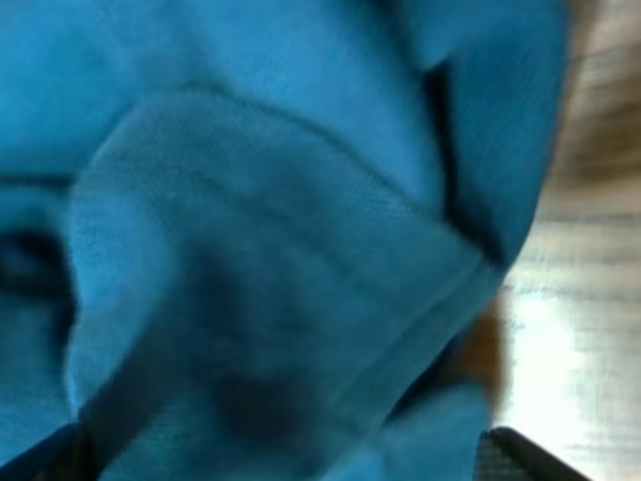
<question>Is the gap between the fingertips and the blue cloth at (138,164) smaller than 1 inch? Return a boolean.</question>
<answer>false</answer>
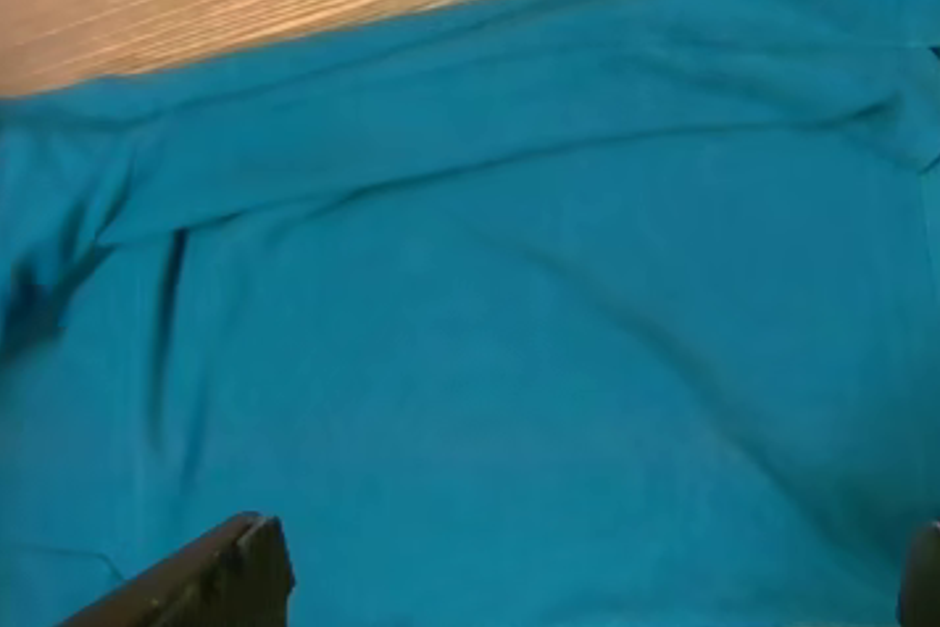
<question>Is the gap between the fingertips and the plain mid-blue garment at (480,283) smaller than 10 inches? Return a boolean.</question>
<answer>false</answer>
